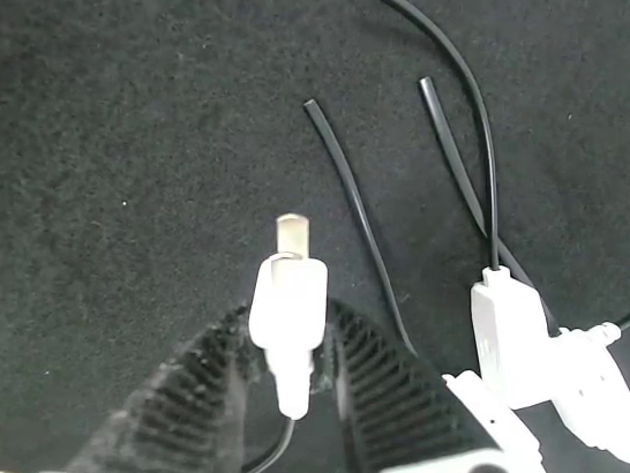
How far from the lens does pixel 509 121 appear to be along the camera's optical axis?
0.21 meters

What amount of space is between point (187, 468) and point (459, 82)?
0.554 ft

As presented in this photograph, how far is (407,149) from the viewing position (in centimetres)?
20.3

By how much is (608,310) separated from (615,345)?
20 millimetres

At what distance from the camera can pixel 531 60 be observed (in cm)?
20.3

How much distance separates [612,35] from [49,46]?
0.21 metres

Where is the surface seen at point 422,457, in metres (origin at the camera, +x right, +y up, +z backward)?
(0.017, -0.035, -0.082)

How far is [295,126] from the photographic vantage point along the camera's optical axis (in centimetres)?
19.3

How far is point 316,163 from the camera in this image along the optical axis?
198 mm

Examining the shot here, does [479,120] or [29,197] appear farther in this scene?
[479,120]

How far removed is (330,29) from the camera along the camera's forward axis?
0.611 feet

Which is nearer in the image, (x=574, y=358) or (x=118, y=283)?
(x=118, y=283)

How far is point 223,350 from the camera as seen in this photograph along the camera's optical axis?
0.367ft

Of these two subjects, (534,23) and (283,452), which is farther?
(283,452)

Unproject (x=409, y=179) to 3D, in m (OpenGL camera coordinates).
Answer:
(0.037, 0.023, -0.206)

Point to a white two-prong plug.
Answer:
(290, 303)

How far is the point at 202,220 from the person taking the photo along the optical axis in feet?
0.64

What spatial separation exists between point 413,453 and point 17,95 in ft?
0.54
